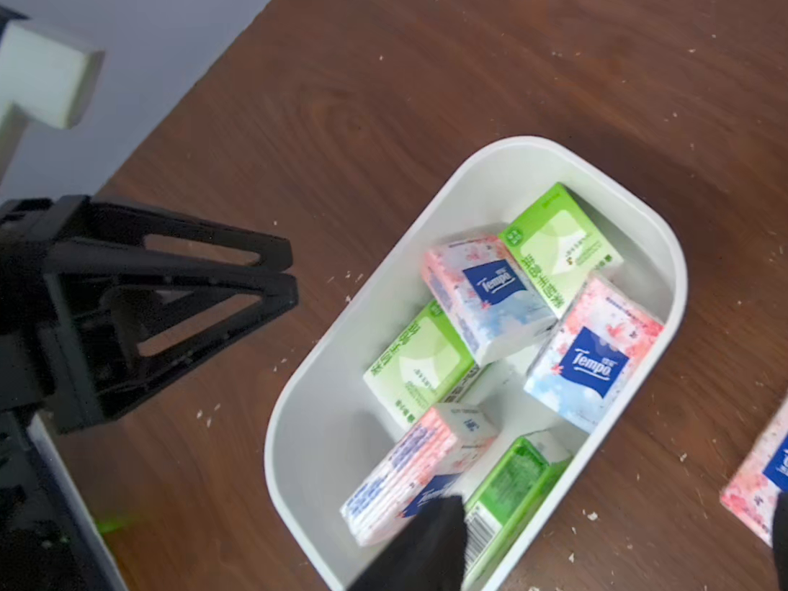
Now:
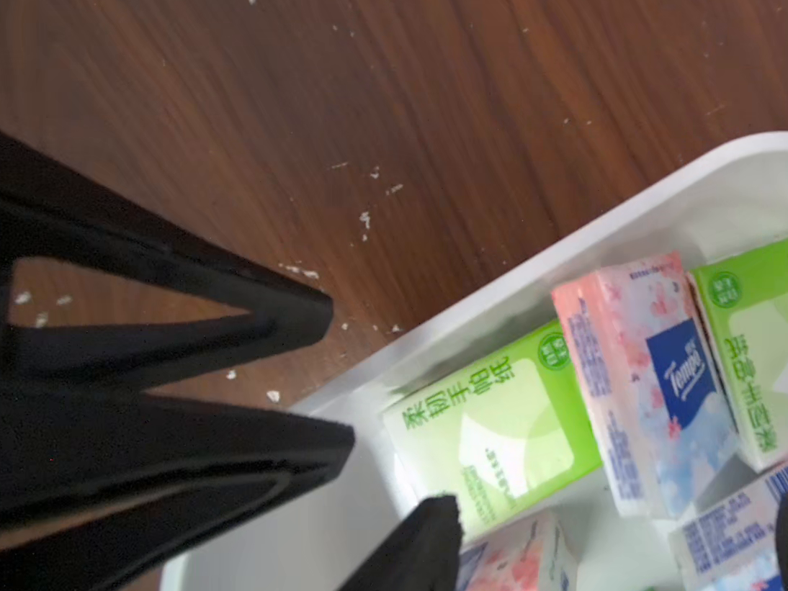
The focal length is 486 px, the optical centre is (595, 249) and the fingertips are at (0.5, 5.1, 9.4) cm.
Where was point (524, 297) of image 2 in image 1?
[408, 287]
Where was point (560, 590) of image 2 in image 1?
[464, 423]
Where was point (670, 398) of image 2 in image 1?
[482, 292]
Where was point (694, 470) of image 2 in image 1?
[503, 322]
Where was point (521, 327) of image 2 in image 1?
[421, 307]
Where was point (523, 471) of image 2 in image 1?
[435, 373]
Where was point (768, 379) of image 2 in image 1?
[549, 270]
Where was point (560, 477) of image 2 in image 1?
[456, 369]
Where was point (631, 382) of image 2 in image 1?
[454, 290]
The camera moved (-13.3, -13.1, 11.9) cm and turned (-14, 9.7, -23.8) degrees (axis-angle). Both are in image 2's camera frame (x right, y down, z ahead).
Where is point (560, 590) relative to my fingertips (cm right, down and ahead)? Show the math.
Same point in image 1: (464, 423)
Lens distortion: small
Without the rotation = (464, 423) rotated by (14, -9.7, 23.8) degrees = (342, 223)
Shift in y = 223 - 590 = -367 px
Pixels from centre = 223 - 249 = -26 px
Depth = (focal length * move down - pixels from centre * move ahead) / shift = (486 * (-13.1) - (-26) * 11.9) / (-367) = (-6366.6 - (-309.4)) / (-367) = -6057.2 / (-367) = 16.5 cm
Right of the camera ~ -1.2 cm
Down from the camera ~ 10.8 cm
From the fingertips = (right, down, depth) - fingertips = (-1.2, 10.8, 16.5) - (0.5, 5.1, 9.4) = (-1.7, 5.7, 7.1) cm
Between the fingers? no
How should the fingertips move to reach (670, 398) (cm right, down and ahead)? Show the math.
Same point in image 1: (482, 292)
Lens distortion: small
Without the rotation = (482, 292) rotated by (14, -9.7, 23.8) degrees = (406, 103)
Shift in y = 103 - 398 = -295 px
Pixels from centre = 103 - 249 = -146 px
Depth = (focal length * move down - pixels from centre * move ahead) / shift = (486 * (-13.1) - (-146) * 11.9) / (-295) = (-6366.6 - (-1737.4)) / (-295) = -4629.2 / (-295) = 15.7 cm
Right of the camera ~ 2.4 cm
Down from the camera ~ 4.5 cm
From the fingertips = (right, down, depth) - fingertips = (2.4, 4.5, 15.7) - (0.5, 5.1, 9.4) = (1.9, -0.6, 6.3) cm
Between the fingers? no
